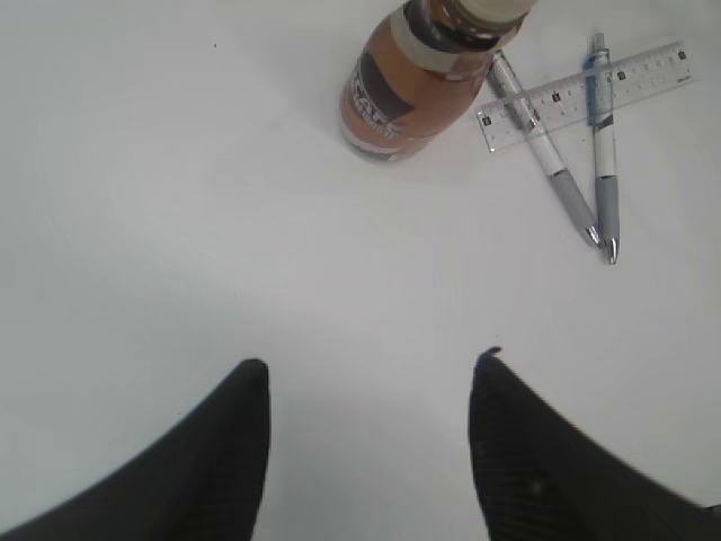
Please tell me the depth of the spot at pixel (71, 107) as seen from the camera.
~0.298 metres
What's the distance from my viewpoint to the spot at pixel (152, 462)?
~0.079 metres
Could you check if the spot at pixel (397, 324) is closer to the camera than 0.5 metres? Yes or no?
yes
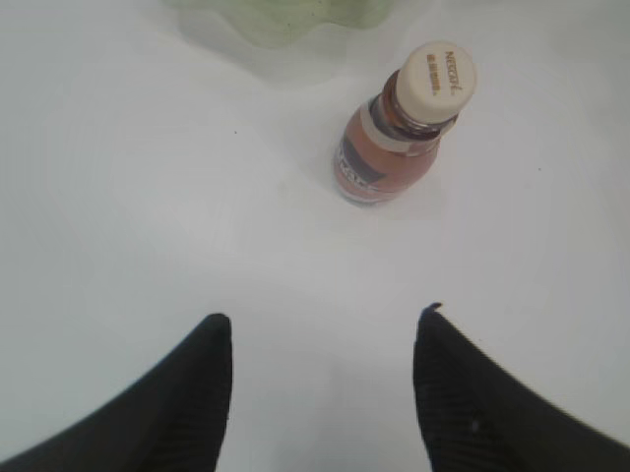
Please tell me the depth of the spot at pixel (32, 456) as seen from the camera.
~0.064 metres
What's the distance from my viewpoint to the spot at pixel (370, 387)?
~0.348 metres
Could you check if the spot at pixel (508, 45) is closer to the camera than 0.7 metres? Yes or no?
yes
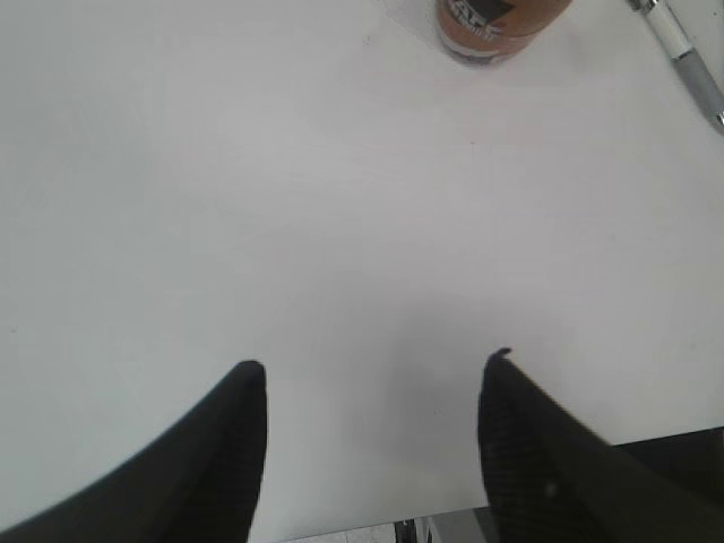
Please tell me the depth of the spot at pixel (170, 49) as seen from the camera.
~0.321 metres
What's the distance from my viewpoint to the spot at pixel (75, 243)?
~0.331 metres
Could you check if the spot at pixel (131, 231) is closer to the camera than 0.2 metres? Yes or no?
no
